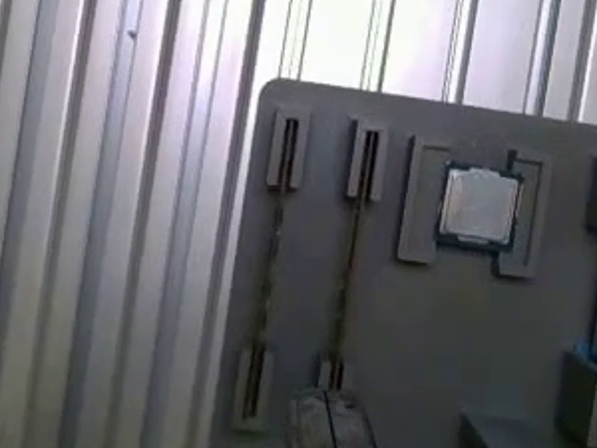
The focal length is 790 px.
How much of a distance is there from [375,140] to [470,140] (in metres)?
0.05

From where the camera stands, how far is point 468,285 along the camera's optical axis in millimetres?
376

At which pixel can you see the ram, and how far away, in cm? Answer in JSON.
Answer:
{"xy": [347, 269], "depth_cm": 37.0}

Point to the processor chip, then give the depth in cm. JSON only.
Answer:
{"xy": [484, 206], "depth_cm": 36.1}

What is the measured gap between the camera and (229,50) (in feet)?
1.21

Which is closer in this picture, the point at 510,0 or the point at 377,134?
the point at 377,134

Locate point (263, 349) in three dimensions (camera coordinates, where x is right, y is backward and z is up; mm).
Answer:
(-16, -361, -56)

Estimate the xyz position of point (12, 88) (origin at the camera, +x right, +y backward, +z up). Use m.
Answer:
(-0.136, -0.365, 0.064)

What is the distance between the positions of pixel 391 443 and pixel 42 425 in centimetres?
16.7

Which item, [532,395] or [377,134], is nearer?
[377,134]

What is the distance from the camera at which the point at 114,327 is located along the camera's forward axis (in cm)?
37.8

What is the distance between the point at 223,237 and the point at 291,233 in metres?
0.03

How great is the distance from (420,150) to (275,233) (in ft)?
0.25

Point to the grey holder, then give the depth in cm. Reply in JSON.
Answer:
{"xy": [426, 363], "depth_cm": 37.8}

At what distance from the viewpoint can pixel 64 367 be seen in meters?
0.38

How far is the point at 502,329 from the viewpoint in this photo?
1.242ft

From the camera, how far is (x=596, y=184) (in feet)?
1.21

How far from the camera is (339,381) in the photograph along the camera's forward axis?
36.5 cm

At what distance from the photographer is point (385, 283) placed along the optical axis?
0.37 m
